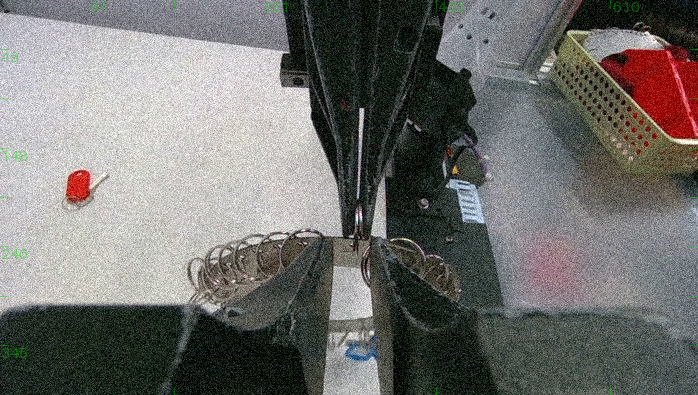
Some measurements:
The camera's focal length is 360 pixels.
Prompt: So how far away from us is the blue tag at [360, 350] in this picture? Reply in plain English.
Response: The depth is 33.4 centimeters.

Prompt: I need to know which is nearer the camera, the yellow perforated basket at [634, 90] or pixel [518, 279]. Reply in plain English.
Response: Pixel [518, 279] is closer.

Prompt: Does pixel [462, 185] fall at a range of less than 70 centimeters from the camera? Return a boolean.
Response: true

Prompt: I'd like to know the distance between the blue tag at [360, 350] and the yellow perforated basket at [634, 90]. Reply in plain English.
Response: Roughly 56.9 centimeters in a straight line.

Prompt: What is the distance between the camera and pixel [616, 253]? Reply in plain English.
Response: The depth is 45.4 centimeters.

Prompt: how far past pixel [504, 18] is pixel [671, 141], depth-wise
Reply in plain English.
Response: Looks like 11.3 centimeters.

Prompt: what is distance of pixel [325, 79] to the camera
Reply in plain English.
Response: Looks like 13.7 centimeters.

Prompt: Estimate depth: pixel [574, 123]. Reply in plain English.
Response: About 61.7 centimeters.

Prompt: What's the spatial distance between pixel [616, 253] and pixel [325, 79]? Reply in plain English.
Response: My estimate is 48.5 centimeters.

